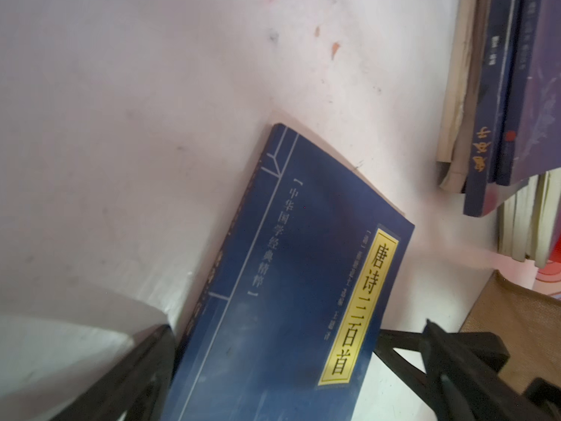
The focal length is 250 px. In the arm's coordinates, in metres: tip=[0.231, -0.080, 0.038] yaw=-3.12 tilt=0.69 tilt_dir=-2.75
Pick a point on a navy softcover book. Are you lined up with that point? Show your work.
Navy softcover book: pixel (279, 341)
Where the gripper would land, going straight down: (260, 303)
Offset right in the image ≈ 0.009 m
Offset up in the image ≈ -0.025 m
Image right, in the arm's axes = (cos(yaw), sin(yaw)) = (cos(-3.12), sin(-3.12)) = (-1.000, -0.022)
Image up, in the arm's axes = (-sin(yaw), cos(yaw)) = (0.022, -1.000)
Move = offset right × image right + offset up × image up = 0.009 × (-1.000, -0.022) + (-0.025) × (0.022, -1.000) = (-0.010, 0.025) m
Target = tip + move = (0.231, -0.080) + (-0.010, 0.025) = (0.221, -0.055) m
Distance to move = √((-0.010)² + 0.025²) = 0.027 m
Lined up (within 0.02 m)? 0.027 ≥ 0.02, so no
